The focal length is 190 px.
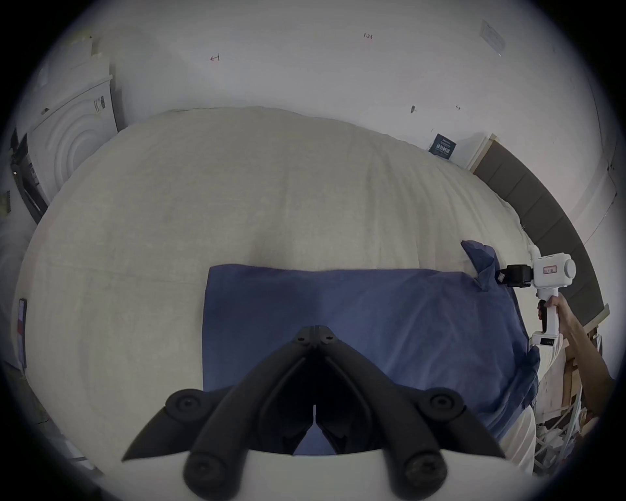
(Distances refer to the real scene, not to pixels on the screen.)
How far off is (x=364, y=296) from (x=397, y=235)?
0.14 meters

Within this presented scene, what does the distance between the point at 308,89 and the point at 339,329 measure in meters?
0.93

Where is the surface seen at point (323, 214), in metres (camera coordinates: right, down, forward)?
(0.016, -0.057, 0.279)

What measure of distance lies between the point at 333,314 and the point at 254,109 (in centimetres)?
80.1

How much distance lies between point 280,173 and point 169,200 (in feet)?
0.67

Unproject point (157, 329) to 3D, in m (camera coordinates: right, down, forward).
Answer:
(-0.166, 0.083, 0.140)

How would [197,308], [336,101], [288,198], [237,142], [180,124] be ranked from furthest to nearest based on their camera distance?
[336,101] > [180,124] > [237,142] > [288,198] > [197,308]

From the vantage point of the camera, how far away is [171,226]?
21.2 centimetres

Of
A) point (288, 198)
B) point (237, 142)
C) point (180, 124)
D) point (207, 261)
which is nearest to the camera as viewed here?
point (207, 261)

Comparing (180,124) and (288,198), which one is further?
(180,124)

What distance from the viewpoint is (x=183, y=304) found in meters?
0.16

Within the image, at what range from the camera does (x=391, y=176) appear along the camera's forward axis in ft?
1.36

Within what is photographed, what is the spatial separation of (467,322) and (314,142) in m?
0.52

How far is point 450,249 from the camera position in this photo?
12.08 inches

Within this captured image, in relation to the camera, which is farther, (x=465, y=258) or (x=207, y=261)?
(x=465, y=258)

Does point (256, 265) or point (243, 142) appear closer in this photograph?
point (256, 265)

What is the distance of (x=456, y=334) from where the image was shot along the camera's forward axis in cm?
19.8

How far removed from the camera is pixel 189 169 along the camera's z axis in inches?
11.32

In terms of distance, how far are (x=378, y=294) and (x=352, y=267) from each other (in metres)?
0.05

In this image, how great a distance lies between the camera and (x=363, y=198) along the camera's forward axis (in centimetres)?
32.7

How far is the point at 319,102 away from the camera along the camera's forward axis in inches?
26.74

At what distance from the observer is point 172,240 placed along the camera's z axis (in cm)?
20.1

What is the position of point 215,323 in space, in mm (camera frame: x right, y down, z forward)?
(-98, 72, 161)
